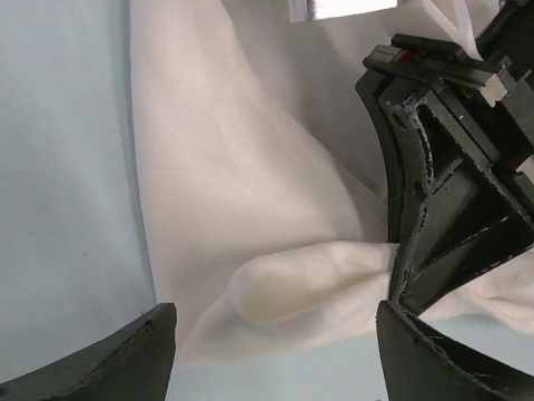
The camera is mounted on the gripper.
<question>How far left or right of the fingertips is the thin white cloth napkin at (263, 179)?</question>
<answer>left: 0.7 cm</answer>
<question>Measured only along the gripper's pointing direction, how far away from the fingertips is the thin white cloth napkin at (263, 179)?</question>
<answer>approx. 8.6 cm</answer>
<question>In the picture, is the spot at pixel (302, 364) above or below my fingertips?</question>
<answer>below</answer>
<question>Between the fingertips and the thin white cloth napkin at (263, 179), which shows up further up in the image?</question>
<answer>the thin white cloth napkin at (263, 179)</answer>
